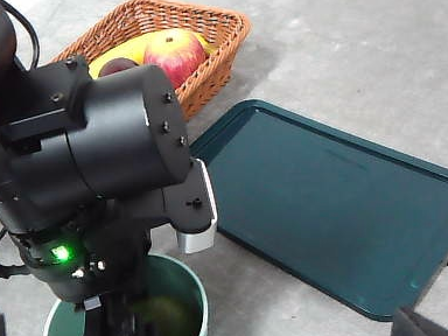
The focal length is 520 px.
What is the maximum extent of the flat dark green tray at (340,206) in cm? Roughly is fine. Don't use digits.
Twenty-seven centimetres.
